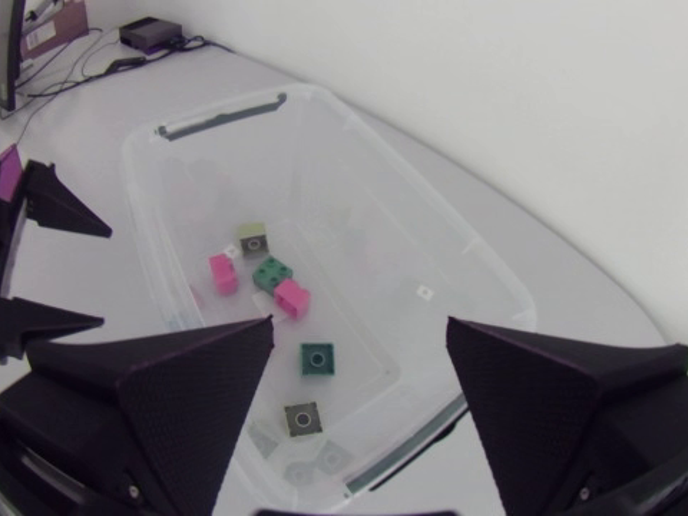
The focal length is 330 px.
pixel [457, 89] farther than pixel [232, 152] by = 16.6 cm
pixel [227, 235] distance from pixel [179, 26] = 71.7 cm
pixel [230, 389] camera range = 7.9 cm
